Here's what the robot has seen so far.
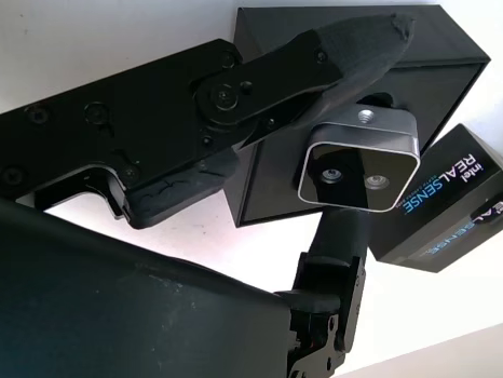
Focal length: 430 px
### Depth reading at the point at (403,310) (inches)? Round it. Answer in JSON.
{"answer_in": 20}

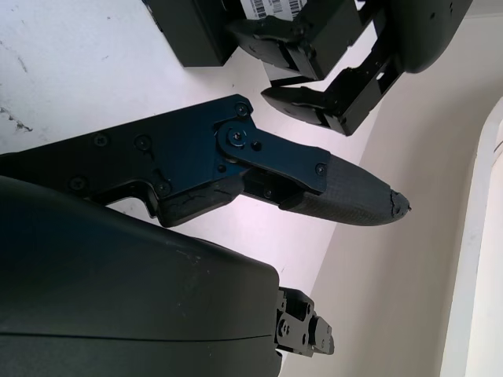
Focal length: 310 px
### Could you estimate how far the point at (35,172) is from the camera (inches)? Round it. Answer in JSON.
{"answer_in": 3}

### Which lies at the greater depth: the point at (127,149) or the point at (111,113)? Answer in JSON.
{"answer": "point at (111,113)"}

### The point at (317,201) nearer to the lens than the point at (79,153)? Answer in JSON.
{"answer": false}

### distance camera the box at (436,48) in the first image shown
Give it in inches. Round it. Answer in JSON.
{"answer_in": 6}

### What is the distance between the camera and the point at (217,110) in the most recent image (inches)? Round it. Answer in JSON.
{"answer_in": 3}

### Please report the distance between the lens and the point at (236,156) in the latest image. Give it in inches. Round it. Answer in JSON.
{"answer_in": 3}

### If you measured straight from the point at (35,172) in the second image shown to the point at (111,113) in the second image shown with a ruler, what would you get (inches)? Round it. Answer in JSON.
{"answer_in": 5}

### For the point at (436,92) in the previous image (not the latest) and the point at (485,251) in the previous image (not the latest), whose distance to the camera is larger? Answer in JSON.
{"answer": "point at (485,251) in the previous image (not the latest)"}

